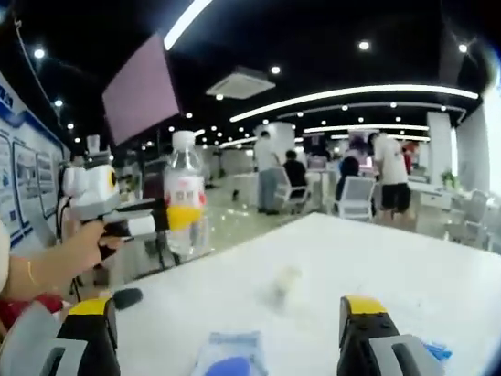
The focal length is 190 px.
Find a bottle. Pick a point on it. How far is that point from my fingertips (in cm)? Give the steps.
Where the fingertips would meet: pixel (242, 295), depth: about 12.8 cm
Bottle: pixel (184, 189), depth: about 24.9 cm
Ahead = object depth - fingertip depth = 24.9 - 12.8 = 12.1 cm
Right of the fingertips: about -6.6 cm
Down from the fingertips: about -9.0 cm
Total distance = sqrt(ahead^2 + right^2 + down^2) = sqrt(12.1^2 + (-6.6)^2 + (-9.0)^2) = 16.5 cm
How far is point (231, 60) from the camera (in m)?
2.36
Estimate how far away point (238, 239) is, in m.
2.85
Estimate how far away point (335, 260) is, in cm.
57.0
